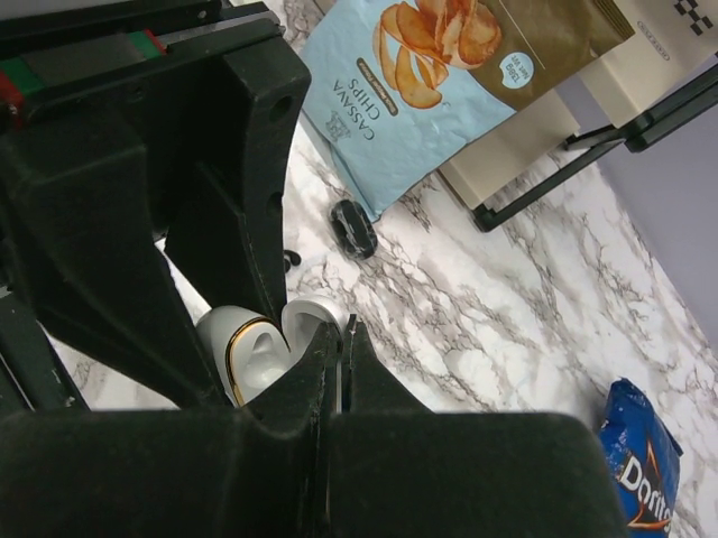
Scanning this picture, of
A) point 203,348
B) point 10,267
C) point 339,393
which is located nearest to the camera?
point 339,393

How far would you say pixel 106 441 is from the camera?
0.033 metres

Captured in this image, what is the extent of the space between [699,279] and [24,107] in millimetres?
779

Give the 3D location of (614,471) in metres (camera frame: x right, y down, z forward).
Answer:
(0.263, 0.209, 0.454)

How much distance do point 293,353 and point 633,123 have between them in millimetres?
340

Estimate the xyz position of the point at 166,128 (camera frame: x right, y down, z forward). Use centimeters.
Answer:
(-4.6, -3.4, 10.3)

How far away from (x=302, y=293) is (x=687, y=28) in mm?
437

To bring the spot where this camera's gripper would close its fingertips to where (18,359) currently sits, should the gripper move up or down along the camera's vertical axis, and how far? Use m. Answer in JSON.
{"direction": "down", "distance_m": 0.051}

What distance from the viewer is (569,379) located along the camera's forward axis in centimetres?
53.9

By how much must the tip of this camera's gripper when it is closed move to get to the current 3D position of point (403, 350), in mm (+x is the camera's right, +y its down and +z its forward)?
(50, 64, 319)

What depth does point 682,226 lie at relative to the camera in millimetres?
614

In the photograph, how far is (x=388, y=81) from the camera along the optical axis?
400 millimetres

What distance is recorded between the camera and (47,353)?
0.357 meters

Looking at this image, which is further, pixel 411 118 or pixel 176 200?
pixel 411 118

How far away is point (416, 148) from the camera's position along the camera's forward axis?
415 millimetres

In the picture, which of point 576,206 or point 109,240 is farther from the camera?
point 576,206

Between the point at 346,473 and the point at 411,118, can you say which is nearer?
the point at 346,473

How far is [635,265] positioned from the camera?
0.634 meters

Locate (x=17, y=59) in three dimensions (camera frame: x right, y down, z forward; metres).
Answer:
(-0.058, -0.036, 0.073)

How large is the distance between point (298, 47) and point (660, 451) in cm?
62.1

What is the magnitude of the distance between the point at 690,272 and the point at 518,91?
47.1cm

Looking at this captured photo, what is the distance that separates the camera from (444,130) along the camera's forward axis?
39.6 cm

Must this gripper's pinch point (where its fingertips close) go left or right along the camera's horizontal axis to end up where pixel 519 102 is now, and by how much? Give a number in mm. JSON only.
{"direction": "right", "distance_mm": 137}

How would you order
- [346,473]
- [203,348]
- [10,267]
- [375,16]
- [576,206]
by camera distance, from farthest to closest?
1. [576,206]
2. [375,16]
3. [203,348]
4. [10,267]
5. [346,473]

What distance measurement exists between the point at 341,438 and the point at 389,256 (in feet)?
1.501

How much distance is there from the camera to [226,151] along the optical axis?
113 millimetres

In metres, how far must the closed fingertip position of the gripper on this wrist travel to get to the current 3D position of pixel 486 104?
0.296
